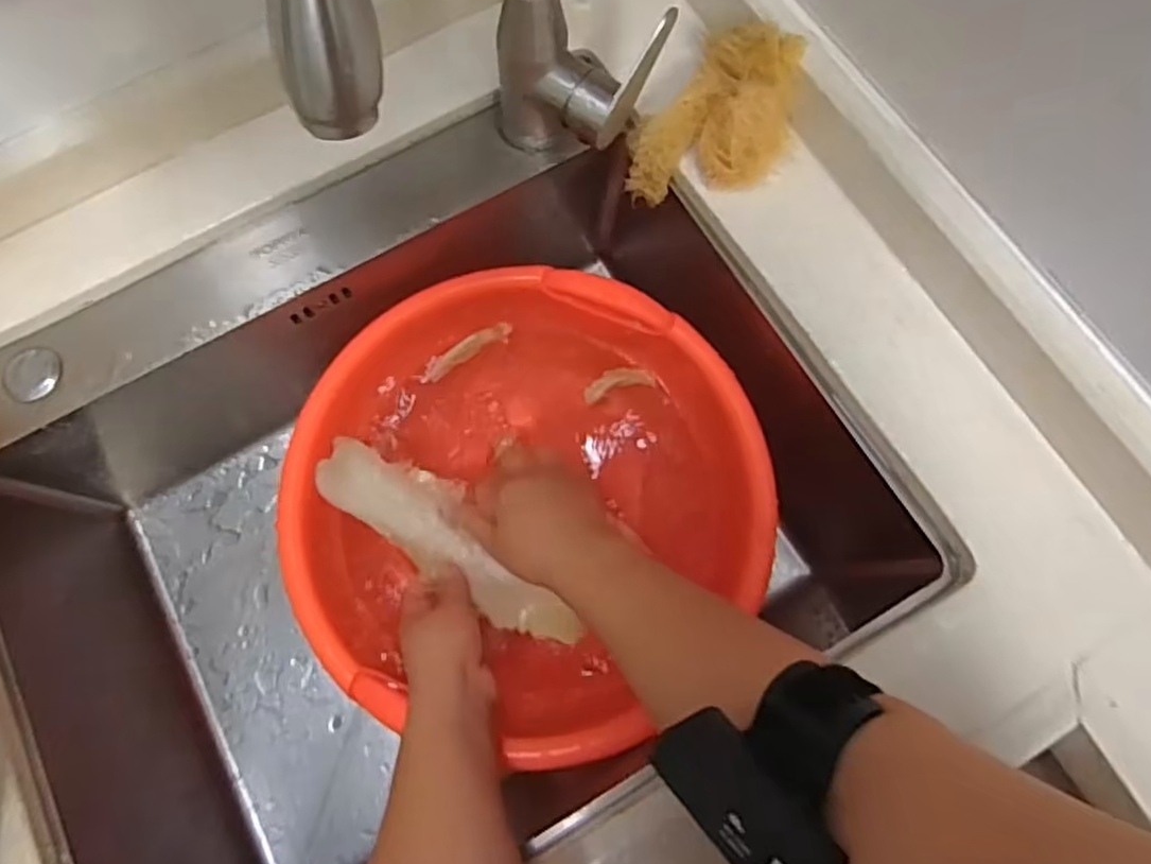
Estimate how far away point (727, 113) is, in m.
0.439
